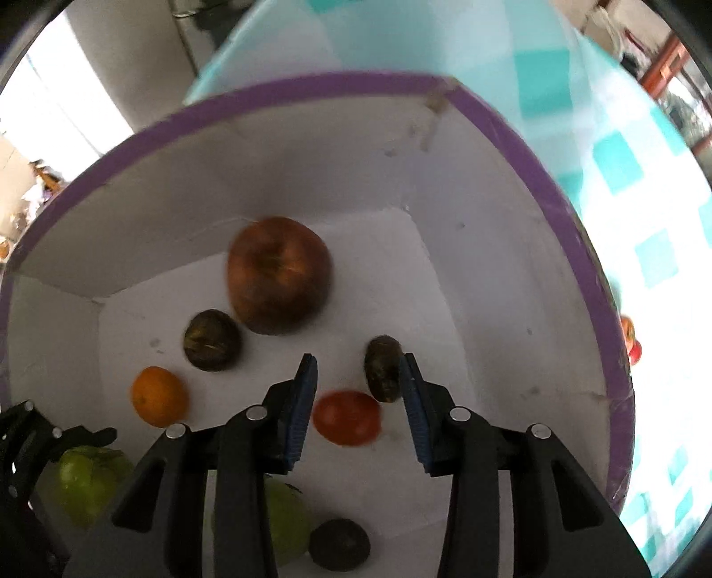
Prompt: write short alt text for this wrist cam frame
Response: A black two-fingered gripper reaches into a white container with a purple rim holding assorted fruit.

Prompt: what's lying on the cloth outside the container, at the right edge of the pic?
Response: Looks like some small red, round fruit, partly hidden by the container's rim.

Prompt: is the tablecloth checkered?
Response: Yes, it's checkered.

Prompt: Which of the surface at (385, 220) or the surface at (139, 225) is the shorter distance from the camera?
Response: the surface at (139, 225)

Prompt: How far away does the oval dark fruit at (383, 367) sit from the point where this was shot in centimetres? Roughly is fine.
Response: approximately 13 centimeters

